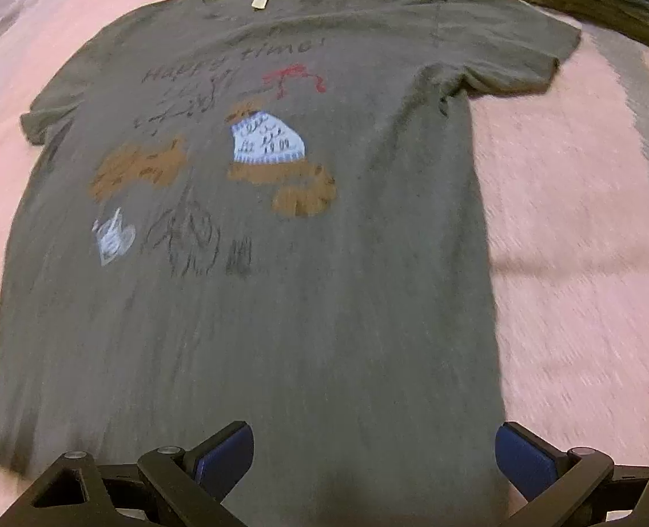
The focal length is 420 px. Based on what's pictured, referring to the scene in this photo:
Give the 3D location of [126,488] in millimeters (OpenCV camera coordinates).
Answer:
(-46, 48, 77)

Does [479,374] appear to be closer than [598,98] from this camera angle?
Yes

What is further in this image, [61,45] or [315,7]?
[61,45]

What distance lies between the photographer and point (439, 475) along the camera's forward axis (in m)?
0.231

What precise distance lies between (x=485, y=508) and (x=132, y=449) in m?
0.248

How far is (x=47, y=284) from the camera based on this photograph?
0.347 m

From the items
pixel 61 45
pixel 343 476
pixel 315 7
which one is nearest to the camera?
pixel 343 476

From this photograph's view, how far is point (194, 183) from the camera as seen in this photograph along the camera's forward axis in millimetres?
343

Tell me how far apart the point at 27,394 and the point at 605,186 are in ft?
1.751

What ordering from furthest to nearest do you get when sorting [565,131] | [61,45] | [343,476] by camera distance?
[61,45], [565,131], [343,476]

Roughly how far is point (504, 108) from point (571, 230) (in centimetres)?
12.2

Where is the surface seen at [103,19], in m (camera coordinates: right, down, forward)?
(-0.364, -0.405, 0.539)

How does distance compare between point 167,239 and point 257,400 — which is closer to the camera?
point 257,400

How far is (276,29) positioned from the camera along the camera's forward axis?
1.361 ft

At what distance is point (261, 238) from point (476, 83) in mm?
223

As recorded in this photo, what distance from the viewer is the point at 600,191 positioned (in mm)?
280

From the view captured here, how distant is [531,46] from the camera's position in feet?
1.105

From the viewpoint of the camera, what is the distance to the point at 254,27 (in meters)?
0.423

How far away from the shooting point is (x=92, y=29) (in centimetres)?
53.5

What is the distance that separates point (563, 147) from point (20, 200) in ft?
1.860

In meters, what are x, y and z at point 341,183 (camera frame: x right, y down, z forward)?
(0.012, -0.060, 0.313)

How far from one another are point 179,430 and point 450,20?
442mm

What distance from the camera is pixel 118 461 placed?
26.6cm
